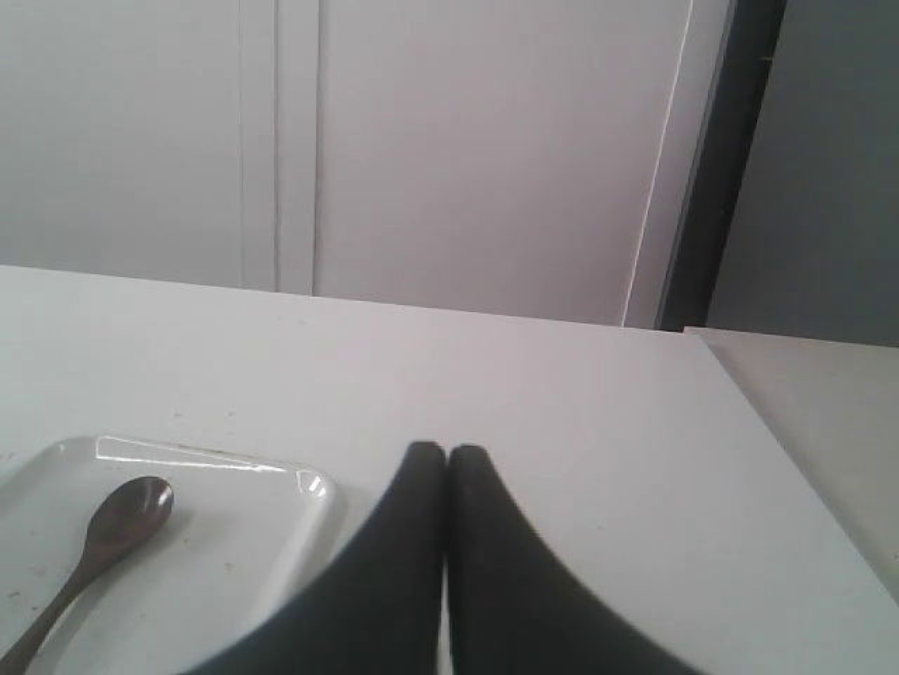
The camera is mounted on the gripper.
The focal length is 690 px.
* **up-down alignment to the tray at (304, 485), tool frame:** down by 197 millimeters
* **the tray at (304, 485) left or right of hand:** left
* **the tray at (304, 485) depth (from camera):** 455 millimeters
